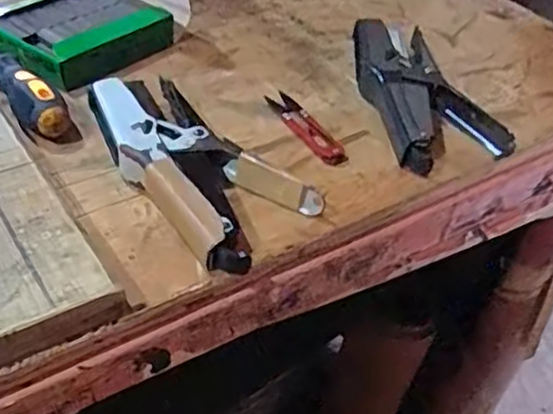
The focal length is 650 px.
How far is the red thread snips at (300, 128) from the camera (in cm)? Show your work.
Edge pixels: (265, 95), (338, 165)
Real span across the view ≈ 7.9 cm
Span in the image = √((338 − 265)² + (165 − 95)²) = 101 px
Depth = focal length × real span / span in the image = 650 × 7.9 / 101 = 50.8 cm
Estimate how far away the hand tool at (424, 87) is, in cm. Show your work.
Edge pixels: (372, 18), (497, 159)
Real span across the view ≈ 15.5 cm
Span in the image = √((497 − 372)² + (159 − 18)²) = 188 px
Depth = focal length × real span / span in the image = 650 × 15.5 / 188 = 53.6 cm
